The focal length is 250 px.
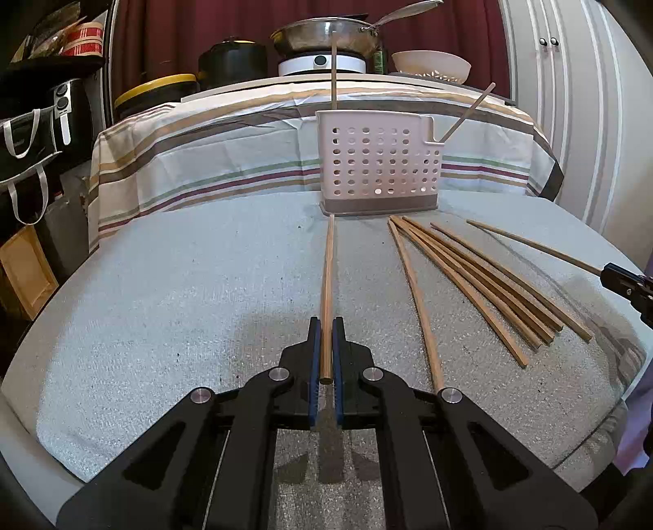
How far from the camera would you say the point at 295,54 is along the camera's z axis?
0.498 meters

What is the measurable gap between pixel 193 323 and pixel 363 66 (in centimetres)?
74.0

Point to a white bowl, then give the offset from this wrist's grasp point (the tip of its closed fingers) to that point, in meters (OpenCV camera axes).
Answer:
(430, 65), offset (0.267, -0.546, 0.328)

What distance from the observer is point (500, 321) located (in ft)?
0.550

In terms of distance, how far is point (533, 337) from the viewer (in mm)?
144

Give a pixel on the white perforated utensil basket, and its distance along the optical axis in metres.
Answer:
(379, 162), 0.319 metres

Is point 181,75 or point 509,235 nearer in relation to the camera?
point 509,235

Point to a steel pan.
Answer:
(326, 34)

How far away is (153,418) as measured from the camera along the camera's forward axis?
0.108 m

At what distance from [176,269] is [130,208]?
0.477 m

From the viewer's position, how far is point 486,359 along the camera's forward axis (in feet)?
0.466

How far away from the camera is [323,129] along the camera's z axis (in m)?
0.291

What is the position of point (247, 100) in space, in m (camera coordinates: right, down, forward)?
(-0.168, -0.345, 0.430)

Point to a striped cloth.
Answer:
[203, 162]

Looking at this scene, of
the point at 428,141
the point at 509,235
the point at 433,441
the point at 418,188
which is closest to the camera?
the point at 433,441

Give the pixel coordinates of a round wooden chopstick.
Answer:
[328,277]

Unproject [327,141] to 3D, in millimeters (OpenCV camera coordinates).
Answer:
(0, -158, 299)

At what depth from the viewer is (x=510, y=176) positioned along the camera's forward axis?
0.502 meters

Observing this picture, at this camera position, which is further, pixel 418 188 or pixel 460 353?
pixel 418 188

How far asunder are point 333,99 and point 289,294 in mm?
238

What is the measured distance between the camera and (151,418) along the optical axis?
108 mm

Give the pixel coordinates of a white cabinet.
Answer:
(571, 102)

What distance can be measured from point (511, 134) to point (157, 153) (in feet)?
2.887
